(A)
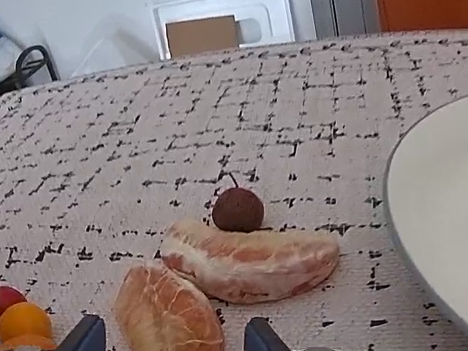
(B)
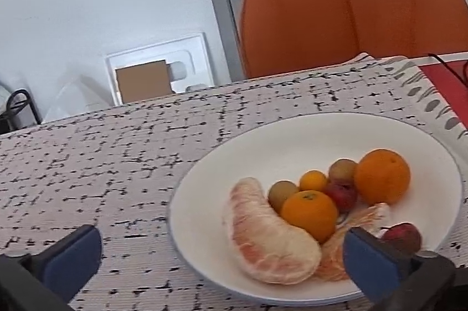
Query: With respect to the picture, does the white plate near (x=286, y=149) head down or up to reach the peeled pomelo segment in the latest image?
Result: Down
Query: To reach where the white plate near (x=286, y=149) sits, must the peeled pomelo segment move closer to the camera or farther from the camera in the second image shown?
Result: Farther
